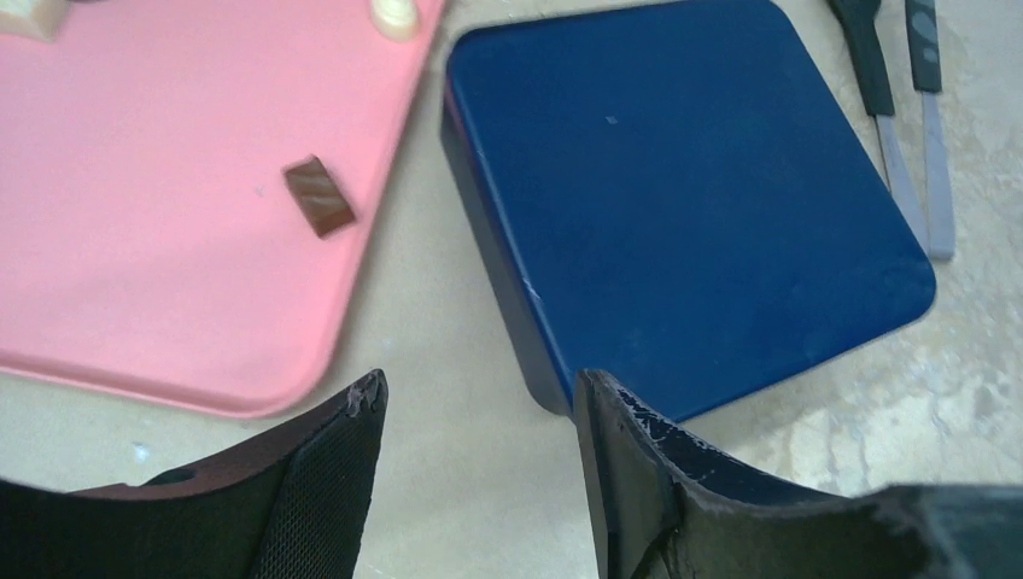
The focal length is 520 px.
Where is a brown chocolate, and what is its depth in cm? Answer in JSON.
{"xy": [314, 189], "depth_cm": 24.7}
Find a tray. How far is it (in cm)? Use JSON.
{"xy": [175, 288], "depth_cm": 23.6}
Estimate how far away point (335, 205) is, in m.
0.247
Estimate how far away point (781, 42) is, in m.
0.260
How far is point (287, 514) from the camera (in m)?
0.084
